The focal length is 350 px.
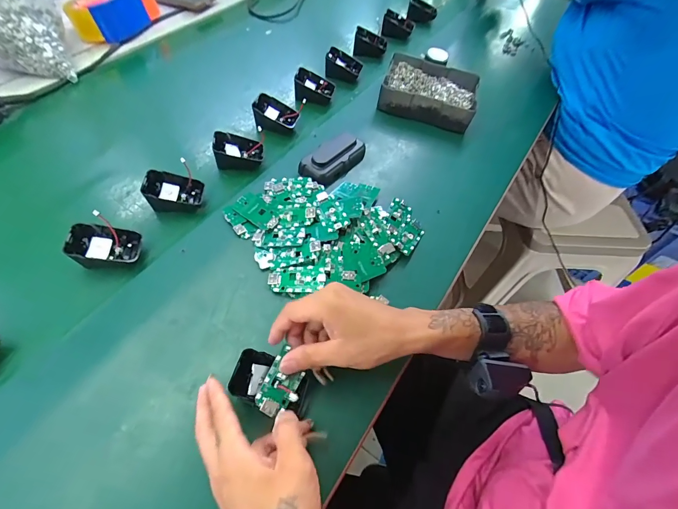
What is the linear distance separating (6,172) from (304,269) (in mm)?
528

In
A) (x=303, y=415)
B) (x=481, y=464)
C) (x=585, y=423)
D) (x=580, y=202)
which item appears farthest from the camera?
(x=580, y=202)

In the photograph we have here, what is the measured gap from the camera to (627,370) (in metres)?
0.312

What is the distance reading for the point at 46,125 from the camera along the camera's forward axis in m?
0.591

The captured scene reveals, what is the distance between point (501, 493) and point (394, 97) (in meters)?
0.567

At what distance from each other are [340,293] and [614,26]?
715mm

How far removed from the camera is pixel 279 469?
0.790 feet

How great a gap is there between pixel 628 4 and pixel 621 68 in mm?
99

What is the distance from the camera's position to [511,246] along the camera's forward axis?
92.3 centimetres

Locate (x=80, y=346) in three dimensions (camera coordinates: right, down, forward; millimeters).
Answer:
(-266, 95, 359)

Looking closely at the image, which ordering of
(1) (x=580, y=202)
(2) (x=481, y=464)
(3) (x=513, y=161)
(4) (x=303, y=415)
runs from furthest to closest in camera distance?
(1) (x=580, y=202), (3) (x=513, y=161), (2) (x=481, y=464), (4) (x=303, y=415)

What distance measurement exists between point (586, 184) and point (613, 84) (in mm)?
193

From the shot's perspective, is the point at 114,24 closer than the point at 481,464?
No

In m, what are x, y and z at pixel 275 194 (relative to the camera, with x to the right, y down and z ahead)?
(-0.085, -0.080, 0.466)

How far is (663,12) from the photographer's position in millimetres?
600

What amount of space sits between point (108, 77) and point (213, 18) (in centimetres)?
24.8

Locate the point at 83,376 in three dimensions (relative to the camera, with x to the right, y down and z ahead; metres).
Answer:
(-0.250, 0.119, 0.341)

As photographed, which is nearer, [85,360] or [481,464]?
[85,360]

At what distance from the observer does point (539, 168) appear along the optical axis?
750mm

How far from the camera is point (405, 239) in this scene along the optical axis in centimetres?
44.8

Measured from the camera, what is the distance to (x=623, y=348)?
1.029 feet

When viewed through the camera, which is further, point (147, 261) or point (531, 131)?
point (531, 131)

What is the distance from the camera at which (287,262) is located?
1.330ft
